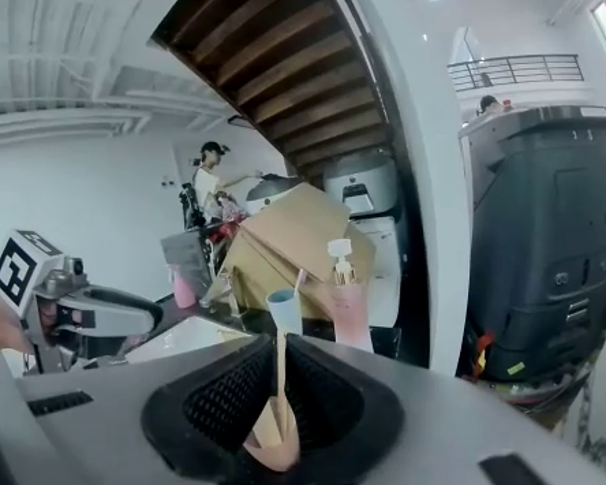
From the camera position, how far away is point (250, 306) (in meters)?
0.72

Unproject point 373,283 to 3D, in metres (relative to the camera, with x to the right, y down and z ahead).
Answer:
(0.324, 0.189, 0.928)

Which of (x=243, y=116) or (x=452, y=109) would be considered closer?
(x=452, y=109)

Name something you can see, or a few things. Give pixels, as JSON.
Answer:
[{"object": "packet", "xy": [276, 424]}]

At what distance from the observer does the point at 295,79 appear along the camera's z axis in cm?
153.7

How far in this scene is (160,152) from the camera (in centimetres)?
226.0

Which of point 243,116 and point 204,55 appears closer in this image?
point 204,55

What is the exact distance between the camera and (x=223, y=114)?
249.2 cm

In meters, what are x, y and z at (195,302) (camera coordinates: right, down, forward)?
(-0.477, 0.277, 0.840)

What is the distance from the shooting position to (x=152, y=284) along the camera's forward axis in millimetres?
2184

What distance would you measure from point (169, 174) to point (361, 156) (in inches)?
97.92

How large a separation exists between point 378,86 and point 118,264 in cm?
337.3

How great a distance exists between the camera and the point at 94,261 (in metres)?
1.61

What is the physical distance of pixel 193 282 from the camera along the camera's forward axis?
1.13 m

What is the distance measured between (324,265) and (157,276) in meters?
2.58

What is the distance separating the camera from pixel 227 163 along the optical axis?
10.566 feet

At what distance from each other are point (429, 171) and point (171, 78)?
2644 mm

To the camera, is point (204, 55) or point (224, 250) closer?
point (224, 250)
